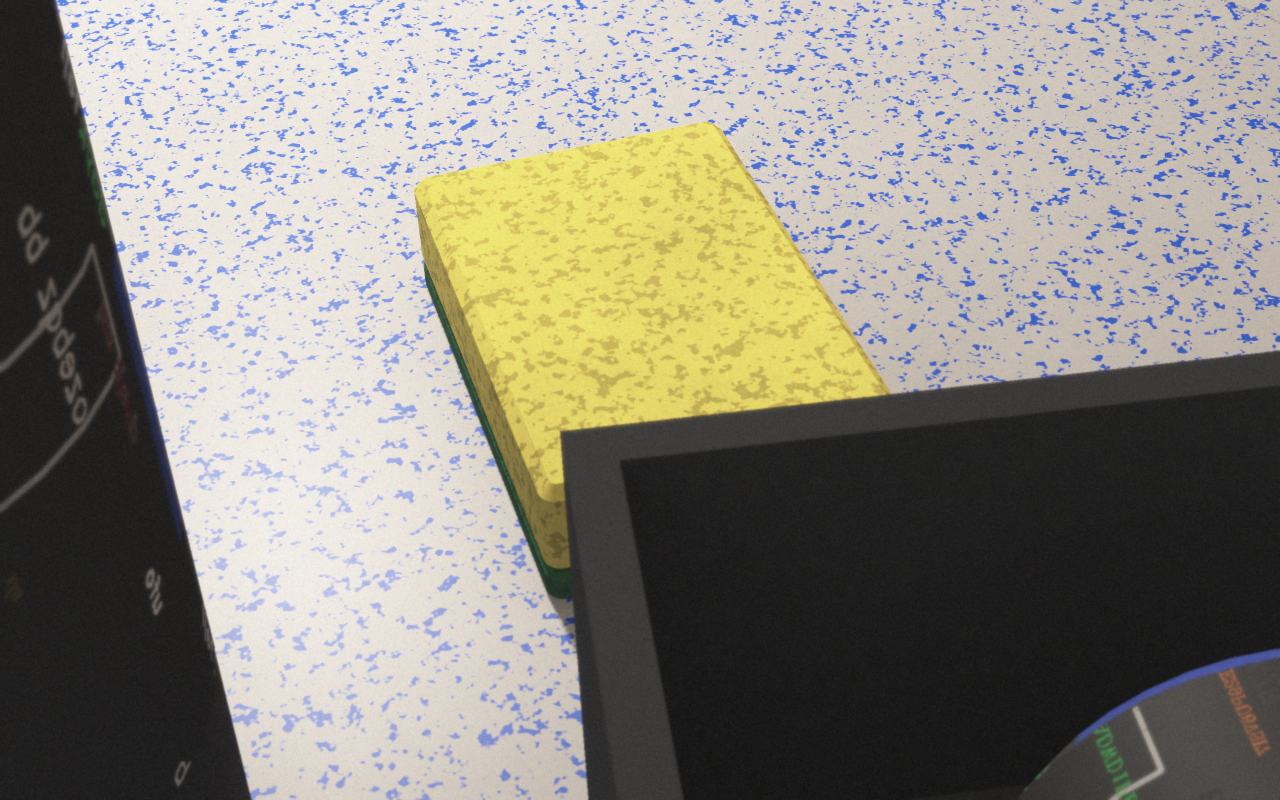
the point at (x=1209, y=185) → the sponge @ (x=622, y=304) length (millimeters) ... 138
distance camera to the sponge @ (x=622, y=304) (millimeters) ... 349
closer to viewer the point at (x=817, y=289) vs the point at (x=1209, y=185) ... point at (x=817, y=289)
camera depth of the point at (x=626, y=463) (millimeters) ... 244
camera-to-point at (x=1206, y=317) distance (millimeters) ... 381
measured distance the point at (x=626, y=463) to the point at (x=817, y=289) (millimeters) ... 115
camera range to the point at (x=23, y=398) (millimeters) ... 203
